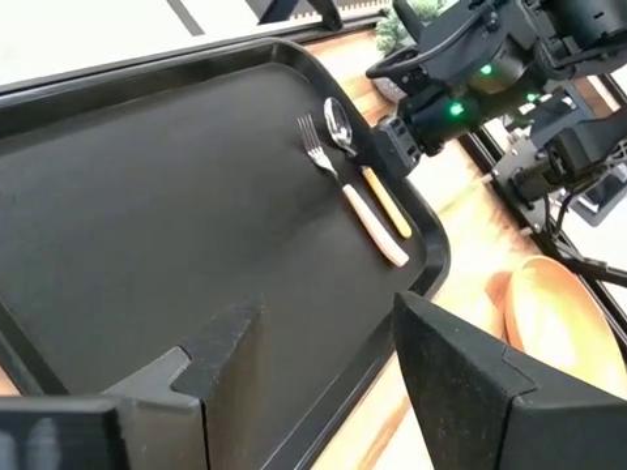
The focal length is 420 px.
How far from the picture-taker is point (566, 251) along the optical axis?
0.715m

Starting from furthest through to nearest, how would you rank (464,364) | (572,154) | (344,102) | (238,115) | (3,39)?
(3,39), (572,154), (344,102), (238,115), (464,364)

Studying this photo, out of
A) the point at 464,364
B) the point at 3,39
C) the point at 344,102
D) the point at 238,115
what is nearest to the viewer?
the point at 464,364

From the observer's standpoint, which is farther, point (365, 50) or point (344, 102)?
point (365, 50)

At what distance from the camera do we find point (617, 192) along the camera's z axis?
1.916m

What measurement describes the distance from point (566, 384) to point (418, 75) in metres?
0.400

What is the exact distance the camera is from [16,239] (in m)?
0.287

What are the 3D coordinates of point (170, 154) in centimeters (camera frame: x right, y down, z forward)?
(-13.3, -7.5, 38.8)

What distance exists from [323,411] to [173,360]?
0.321m

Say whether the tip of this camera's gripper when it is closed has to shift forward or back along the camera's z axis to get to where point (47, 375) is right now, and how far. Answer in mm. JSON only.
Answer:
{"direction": "forward", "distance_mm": 152}

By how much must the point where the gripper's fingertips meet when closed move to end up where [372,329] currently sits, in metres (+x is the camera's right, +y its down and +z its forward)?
(0.055, 0.078, 0.328)

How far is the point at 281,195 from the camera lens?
17.48 inches

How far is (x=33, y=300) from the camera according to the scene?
0.910 feet

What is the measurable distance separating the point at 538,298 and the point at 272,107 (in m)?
0.493

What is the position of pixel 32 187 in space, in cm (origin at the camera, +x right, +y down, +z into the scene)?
(-21.2, -3.6, 30.7)

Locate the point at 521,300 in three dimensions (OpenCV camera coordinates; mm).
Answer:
(303, 96, 626)

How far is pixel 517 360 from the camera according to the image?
71 millimetres

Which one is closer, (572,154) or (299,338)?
(299,338)

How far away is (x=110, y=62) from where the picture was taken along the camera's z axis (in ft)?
1.229

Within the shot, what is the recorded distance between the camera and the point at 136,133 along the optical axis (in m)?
0.376

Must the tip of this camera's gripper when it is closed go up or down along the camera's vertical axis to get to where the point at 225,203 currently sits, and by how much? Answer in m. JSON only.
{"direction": "up", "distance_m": 0.050}

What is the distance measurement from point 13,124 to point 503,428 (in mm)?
373

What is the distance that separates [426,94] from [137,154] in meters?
0.280

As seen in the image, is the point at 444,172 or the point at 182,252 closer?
the point at 182,252

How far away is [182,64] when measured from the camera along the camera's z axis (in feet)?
1.378

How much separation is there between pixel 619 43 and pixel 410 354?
0.371 m

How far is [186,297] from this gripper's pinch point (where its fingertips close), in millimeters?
257
